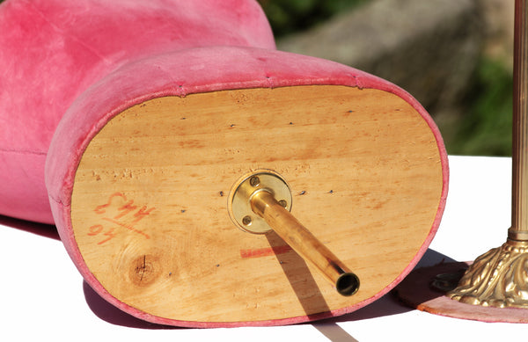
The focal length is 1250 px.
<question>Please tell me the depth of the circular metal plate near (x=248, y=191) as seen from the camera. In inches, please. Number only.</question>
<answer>38.4</answer>
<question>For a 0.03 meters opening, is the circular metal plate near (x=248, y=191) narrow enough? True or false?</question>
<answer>false</answer>
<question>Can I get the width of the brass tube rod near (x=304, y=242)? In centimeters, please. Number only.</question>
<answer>1.7</answer>
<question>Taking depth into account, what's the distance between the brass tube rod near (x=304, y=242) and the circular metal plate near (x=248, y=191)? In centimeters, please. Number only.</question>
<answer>8.4</answer>
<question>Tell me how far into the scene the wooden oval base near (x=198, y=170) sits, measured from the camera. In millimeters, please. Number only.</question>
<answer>962</answer>
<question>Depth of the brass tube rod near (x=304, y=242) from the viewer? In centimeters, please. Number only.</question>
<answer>91.2</answer>
